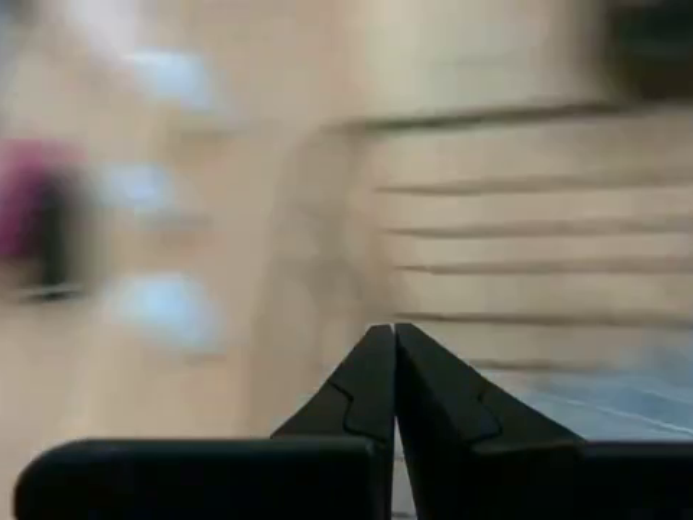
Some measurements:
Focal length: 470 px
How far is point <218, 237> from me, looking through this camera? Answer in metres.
Somewhere near 0.343 metres.
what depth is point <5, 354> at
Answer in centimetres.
Point <5, 354> sits about 33.7 centimetres away.
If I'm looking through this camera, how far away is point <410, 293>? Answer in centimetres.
I'd say 28.8 centimetres.
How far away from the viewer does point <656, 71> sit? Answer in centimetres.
Approximately 32.4 centimetres.
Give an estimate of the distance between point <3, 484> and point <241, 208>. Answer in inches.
Straight line: 9.2 inches.
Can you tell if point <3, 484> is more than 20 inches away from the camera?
No.
